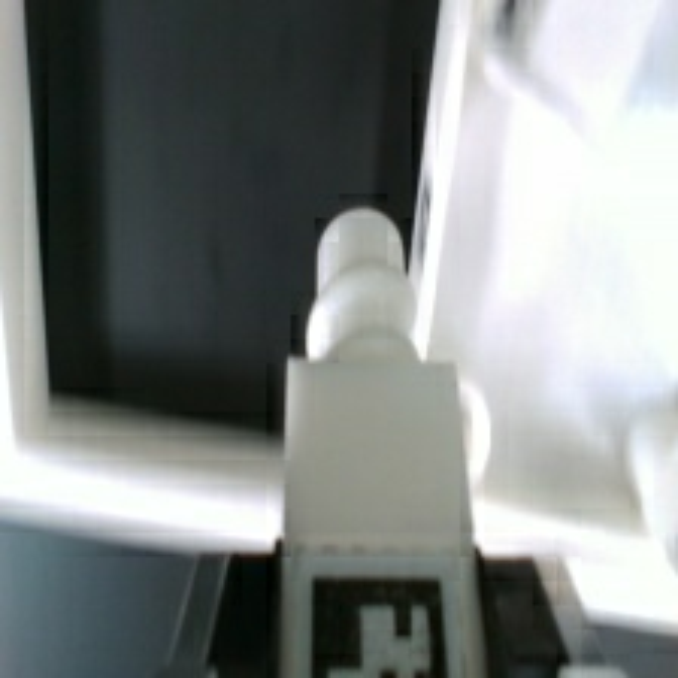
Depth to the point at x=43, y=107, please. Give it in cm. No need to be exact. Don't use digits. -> Twenty-two centimetres.
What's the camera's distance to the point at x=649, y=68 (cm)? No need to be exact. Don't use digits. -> Twenty-two centimetres.
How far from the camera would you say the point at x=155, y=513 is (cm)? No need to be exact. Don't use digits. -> Twenty-three centimetres.
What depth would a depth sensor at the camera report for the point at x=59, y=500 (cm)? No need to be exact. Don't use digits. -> Twenty-four centimetres.
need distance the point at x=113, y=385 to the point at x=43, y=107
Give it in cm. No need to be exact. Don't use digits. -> Eight centimetres.
